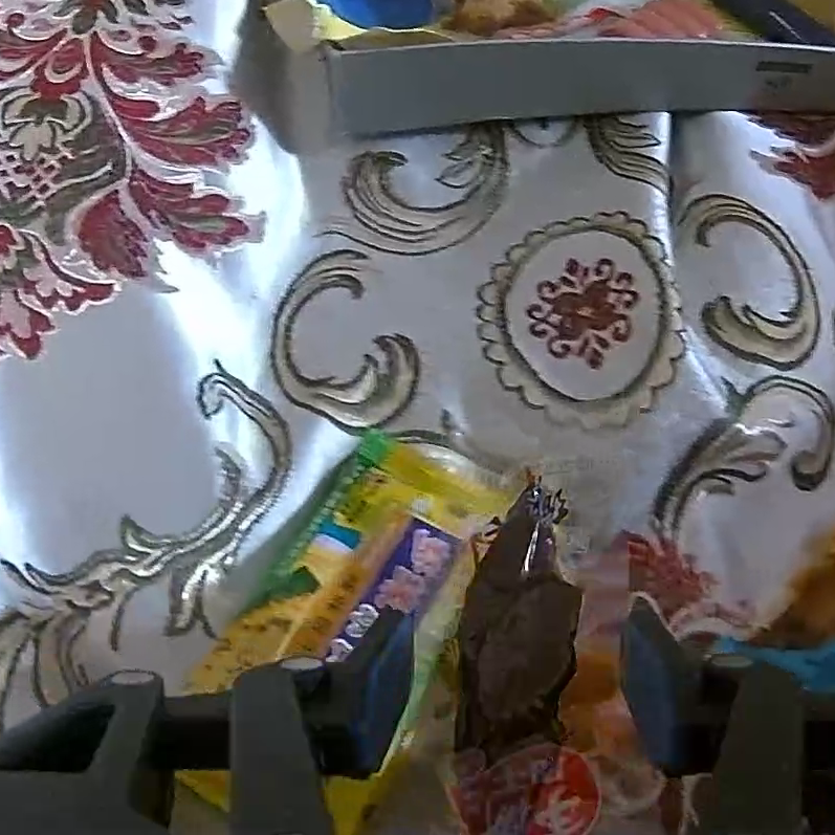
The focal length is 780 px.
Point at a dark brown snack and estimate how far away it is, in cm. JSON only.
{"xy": [519, 620], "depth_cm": 14.9}
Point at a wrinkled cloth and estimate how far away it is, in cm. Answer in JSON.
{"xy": [29, 336], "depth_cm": 18.4}
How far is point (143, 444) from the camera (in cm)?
18.6
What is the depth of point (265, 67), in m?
0.254
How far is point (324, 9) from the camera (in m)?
0.245
